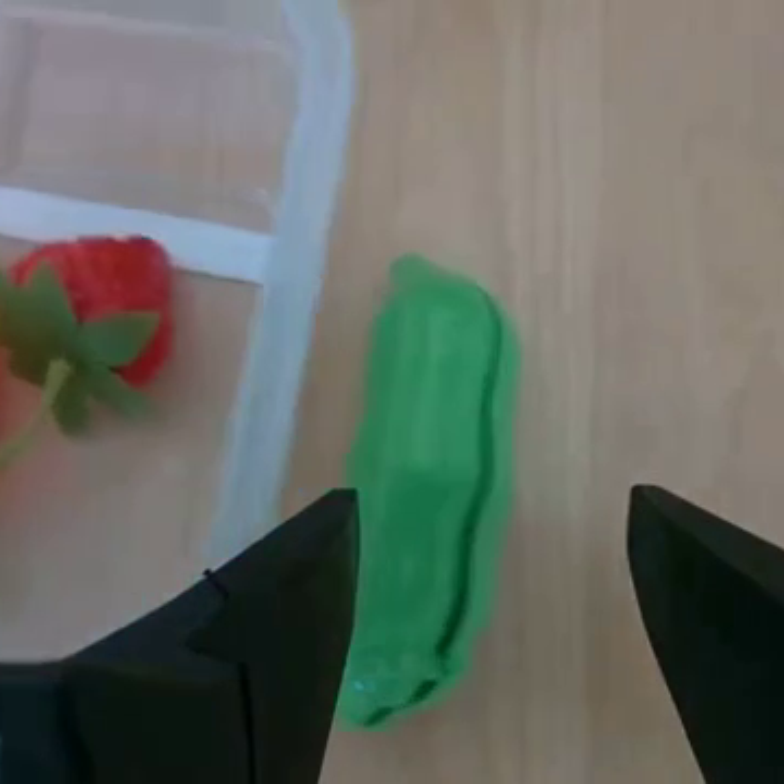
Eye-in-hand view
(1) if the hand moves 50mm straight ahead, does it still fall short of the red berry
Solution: No.
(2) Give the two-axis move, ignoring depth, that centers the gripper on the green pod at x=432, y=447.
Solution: Left: 9mm; up: 5mm.
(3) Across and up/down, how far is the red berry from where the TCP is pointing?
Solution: Left: 70mm; up: 31mm.
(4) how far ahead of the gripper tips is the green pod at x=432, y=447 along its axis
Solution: Roughly 14mm.
